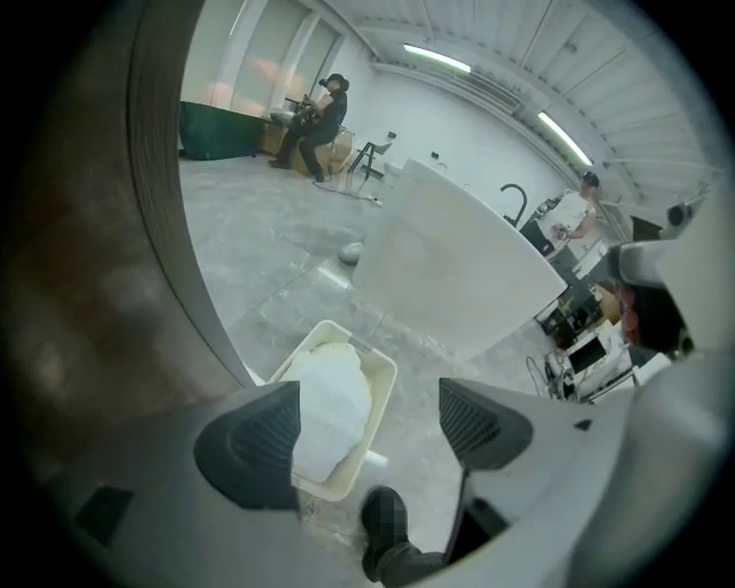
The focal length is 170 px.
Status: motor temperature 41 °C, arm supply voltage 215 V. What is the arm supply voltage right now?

The arm supply voltage is 215 V.

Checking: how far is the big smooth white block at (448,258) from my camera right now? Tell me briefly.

577 millimetres or so.

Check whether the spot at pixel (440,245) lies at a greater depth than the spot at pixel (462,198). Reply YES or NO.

YES

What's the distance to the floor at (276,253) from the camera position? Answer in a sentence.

The depth is 745 millimetres.

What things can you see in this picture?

I can see a pale bin with something white in it, a large white counter, a curved black tap, two people, ceiling lights, a dark shoe and the gripper's jaws.

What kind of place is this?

An indoor room with a grey floor

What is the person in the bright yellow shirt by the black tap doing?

The person near the black tap is wearing a white shirt, not a bright yellow one.

